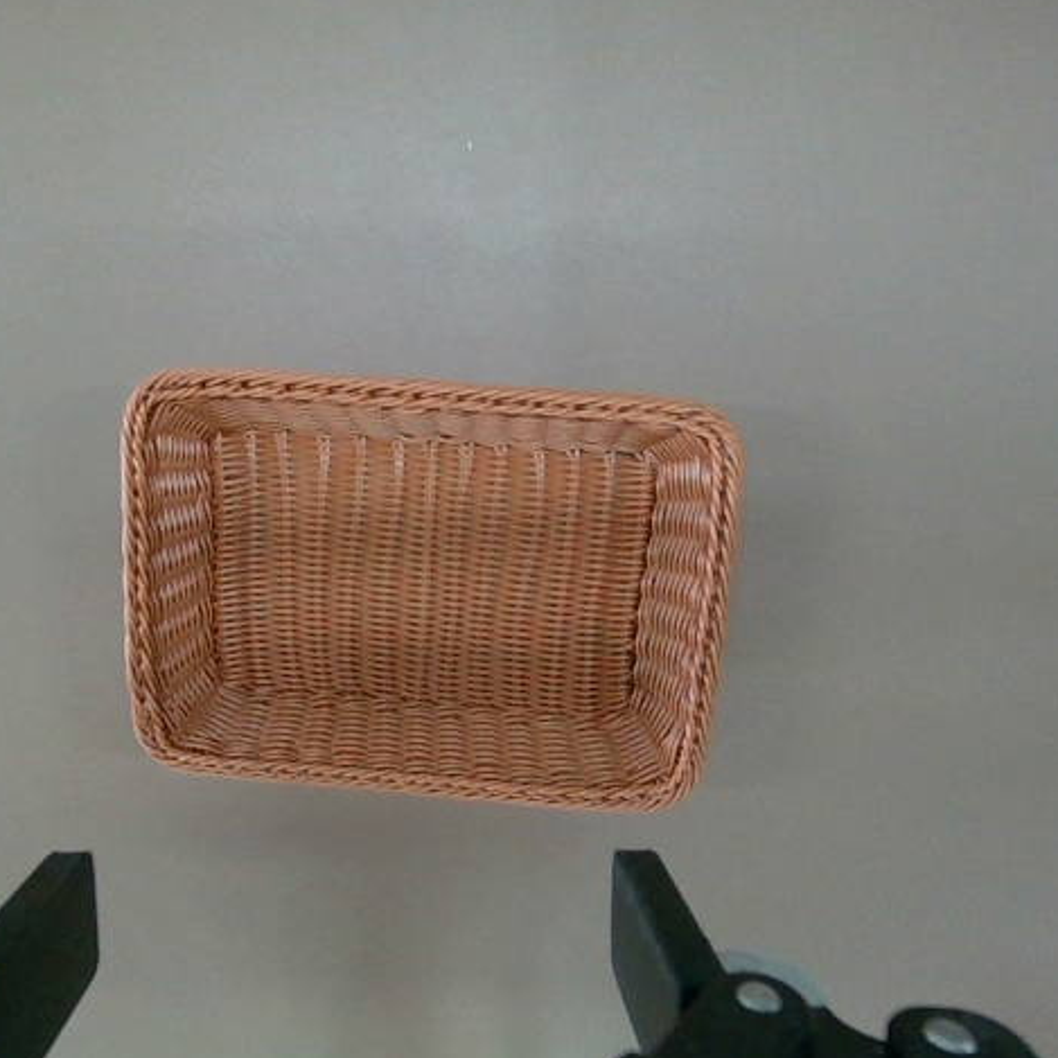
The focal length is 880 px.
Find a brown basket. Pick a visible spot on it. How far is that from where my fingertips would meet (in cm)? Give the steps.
Where the fingertips would meet: pixel (356, 870), depth ~ 16.4 cm
Brown basket: pixel (400, 585), depth ~ 56.1 cm
Ahead = object depth - fingertip depth = 56.1 - 16.4 = 39.7 cm
Right of the fingertips ~ 0.3 cm
Down from the fingertips ~ -3.3 cm
Distance = sqrt(ahead**2 + right**2 + down**2) = sqrt(39.7**2 + 0.3**2 + (-3.3)**2) = 39.8 cm
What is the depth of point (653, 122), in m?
0.493
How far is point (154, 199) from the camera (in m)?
0.523
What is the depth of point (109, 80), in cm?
51.0
